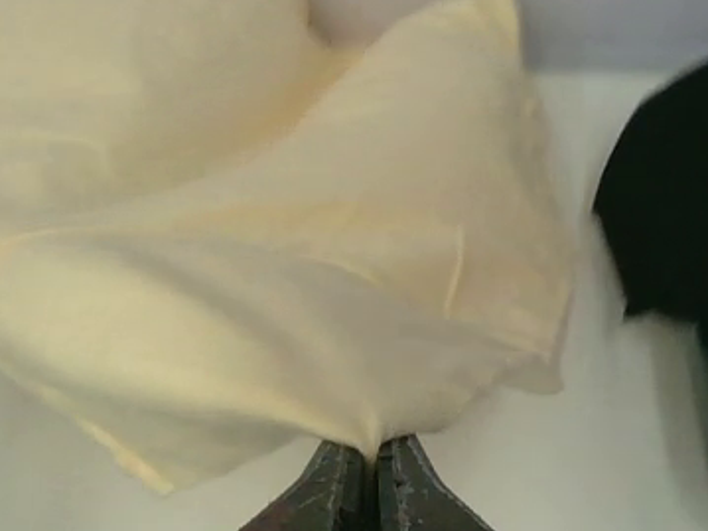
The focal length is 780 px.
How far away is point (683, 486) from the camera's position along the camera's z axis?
45.3cm

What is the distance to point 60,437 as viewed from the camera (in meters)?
0.561

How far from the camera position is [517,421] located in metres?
0.497

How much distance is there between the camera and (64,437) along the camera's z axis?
1.838 ft

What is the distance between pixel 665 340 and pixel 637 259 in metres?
0.063

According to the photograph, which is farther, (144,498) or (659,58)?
(659,58)

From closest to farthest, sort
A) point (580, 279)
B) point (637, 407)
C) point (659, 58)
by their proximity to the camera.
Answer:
point (637, 407) → point (580, 279) → point (659, 58)

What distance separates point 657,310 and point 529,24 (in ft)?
1.006

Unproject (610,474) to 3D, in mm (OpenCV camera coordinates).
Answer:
(160, 130, 466)

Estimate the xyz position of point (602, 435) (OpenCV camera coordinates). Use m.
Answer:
(0.159, 0.109, 0.481)

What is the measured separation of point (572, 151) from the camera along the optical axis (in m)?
0.612

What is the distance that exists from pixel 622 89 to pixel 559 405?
0.951ft

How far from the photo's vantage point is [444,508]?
0.095 m

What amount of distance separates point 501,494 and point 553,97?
34.1 centimetres

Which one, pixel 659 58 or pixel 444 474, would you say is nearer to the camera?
pixel 444 474

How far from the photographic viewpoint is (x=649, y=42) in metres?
0.652

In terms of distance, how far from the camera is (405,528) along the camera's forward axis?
88mm

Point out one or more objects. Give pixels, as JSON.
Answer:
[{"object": "cloth", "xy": [158, 202]}]
